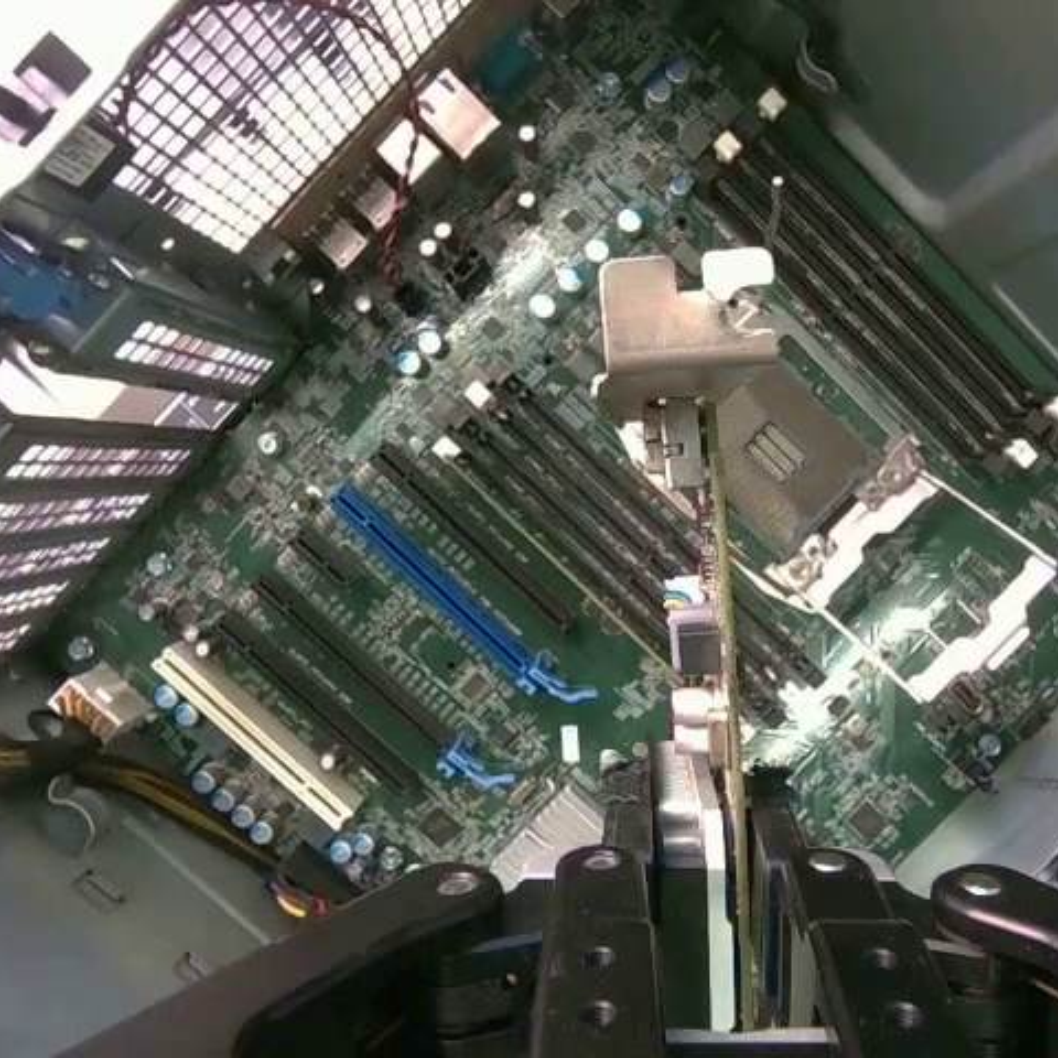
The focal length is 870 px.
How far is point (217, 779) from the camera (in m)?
0.31
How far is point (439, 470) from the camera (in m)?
0.30
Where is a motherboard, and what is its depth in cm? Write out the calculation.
Location: (411, 574)
Endpoints: (353, 876), (909, 223)
Size in the image = sqrt((909 - 353)**2 + (876 - 223)**2) = 858 px
True size ~ 30.5 cm
Distance from the camera = focal length * true size / size in the image = 870 * 30.5 / 858 = 30.9 cm
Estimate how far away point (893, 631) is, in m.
0.32
